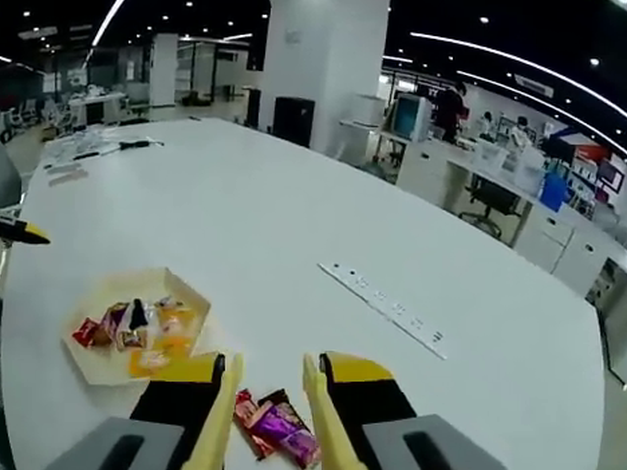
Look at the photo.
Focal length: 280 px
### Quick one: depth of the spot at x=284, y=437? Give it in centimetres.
Approximately 23.0 cm.

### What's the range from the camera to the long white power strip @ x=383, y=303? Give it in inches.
Approximately 18.6 in.

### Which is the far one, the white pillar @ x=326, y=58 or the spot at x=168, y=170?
The white pillar @ x=326, y=58.

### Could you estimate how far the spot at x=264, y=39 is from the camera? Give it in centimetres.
Approximately 307.5 cm.

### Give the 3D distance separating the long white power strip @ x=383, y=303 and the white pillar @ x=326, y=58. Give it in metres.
Approximately 2.782 m.

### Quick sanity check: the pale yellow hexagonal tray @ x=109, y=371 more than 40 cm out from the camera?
Nope.

